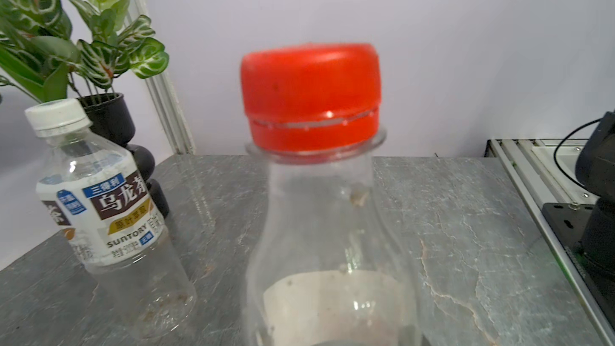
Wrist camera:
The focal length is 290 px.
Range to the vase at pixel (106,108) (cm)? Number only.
35.9
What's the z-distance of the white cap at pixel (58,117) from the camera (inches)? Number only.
7.6
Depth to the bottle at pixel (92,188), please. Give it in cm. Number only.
20.2
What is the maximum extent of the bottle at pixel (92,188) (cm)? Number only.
21.2
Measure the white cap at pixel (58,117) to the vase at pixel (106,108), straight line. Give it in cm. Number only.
19.8
